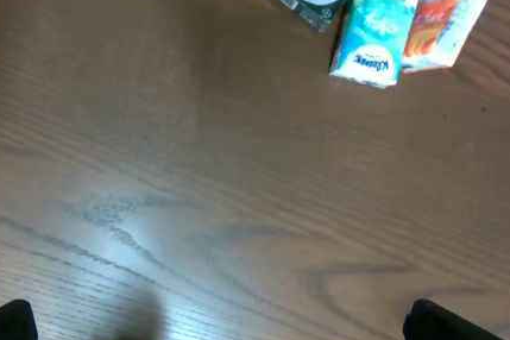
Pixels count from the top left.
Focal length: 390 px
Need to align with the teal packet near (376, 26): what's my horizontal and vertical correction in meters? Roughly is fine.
right 0.13, then up 0.05

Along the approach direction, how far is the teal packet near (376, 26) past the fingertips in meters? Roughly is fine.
0.27

